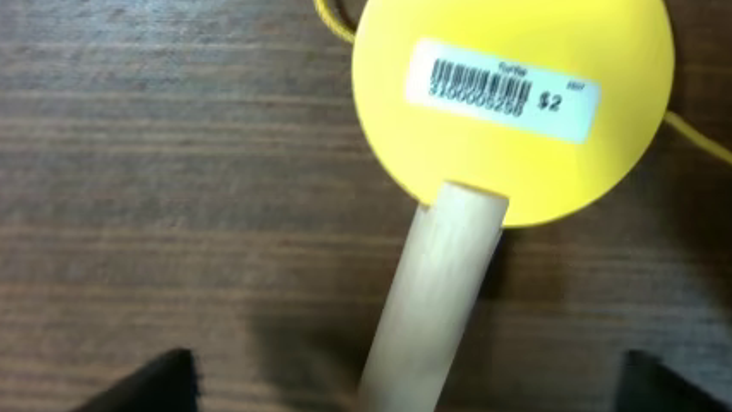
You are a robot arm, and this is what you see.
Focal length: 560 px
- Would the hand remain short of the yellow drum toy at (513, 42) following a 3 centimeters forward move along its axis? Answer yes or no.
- no
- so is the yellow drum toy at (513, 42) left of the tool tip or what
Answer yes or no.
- no
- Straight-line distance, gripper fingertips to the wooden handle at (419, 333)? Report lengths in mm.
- Distance is 7 millimeters.
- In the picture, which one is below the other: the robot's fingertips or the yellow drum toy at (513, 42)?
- The robot's fingertips appear below the yellow drum toy at (513, 42) in the picture.
